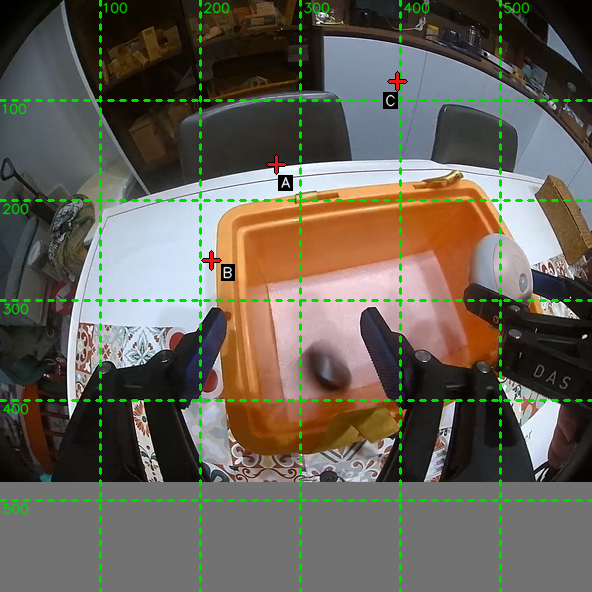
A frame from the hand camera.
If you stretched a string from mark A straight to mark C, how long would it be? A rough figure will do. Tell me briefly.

Estimated: 598 mm.

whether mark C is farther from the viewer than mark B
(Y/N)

Y

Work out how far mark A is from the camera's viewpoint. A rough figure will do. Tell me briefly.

About 484 mm.

